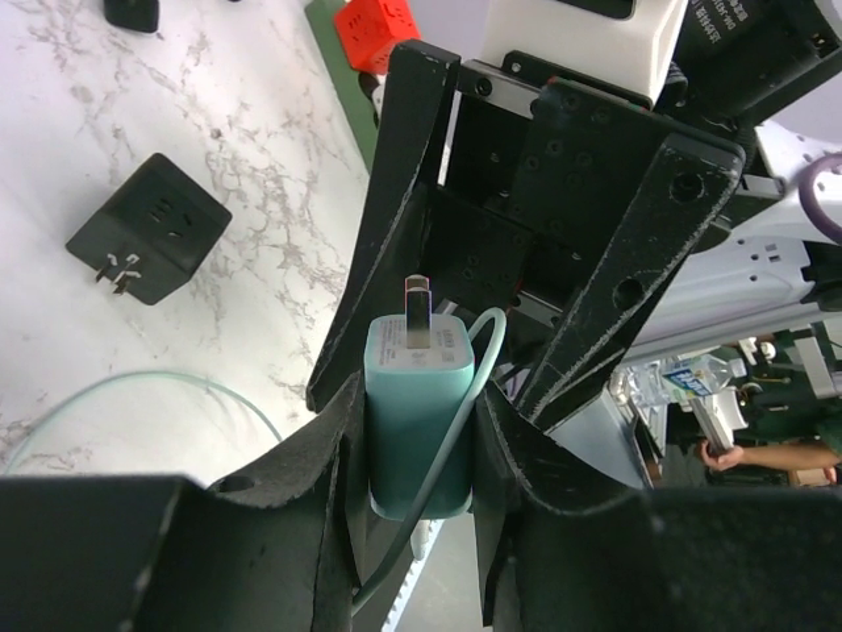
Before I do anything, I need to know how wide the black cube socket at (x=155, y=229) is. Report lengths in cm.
It measures about 8.0 cm.
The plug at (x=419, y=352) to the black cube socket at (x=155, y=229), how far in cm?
roughly 23.6 cm
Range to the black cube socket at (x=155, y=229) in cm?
Estimated at 29.3 cm.
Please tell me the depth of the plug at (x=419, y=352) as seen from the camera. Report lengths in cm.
Around 12.4 cm.
